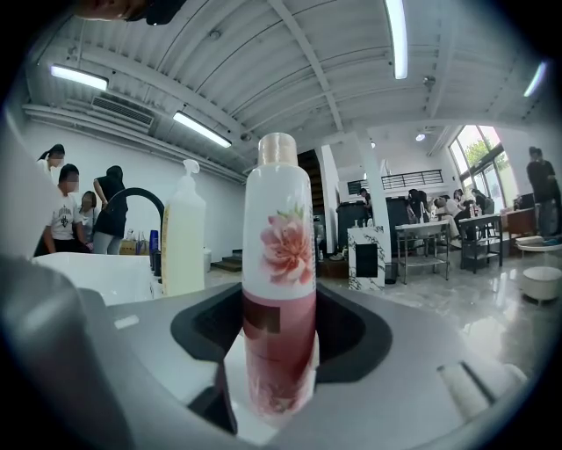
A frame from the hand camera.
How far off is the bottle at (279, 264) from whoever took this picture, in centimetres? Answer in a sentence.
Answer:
Measured from the camera, the bottle at (279, 264) is 6.9 cm away.
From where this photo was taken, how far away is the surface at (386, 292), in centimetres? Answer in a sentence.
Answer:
The estimated depth of the surface at (386, 292) from the camera is 119.4 cm.
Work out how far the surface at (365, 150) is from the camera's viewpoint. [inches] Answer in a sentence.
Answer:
The surface at (365, 150) is at a depth of 77.1 in.
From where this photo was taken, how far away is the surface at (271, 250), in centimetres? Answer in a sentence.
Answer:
In this image, the depth of the surface at (271, 250) is roughly 7.1 cm.
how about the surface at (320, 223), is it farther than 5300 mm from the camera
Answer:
no
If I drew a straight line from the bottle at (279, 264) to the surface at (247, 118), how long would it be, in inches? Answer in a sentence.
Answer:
distance from the bottle at (279, 264) to the surface at (247, 118) is roughly 111.9 in
